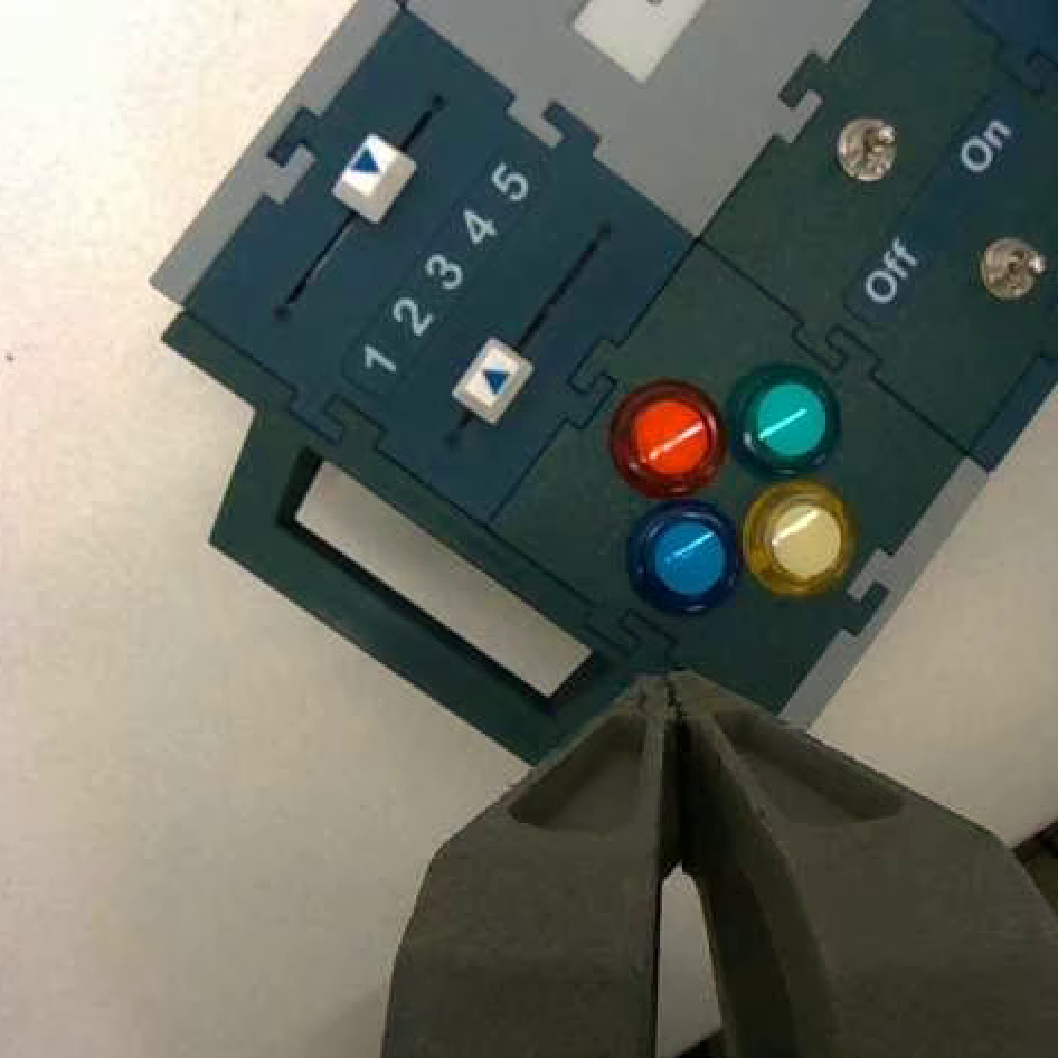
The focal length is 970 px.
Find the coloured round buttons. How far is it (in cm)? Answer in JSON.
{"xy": [667, 439], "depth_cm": 26.3}
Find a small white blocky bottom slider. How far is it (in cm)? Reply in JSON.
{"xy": [493, 383], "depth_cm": 26.0}
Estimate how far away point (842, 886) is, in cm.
7.6
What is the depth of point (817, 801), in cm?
9.2
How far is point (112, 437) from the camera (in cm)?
33.8
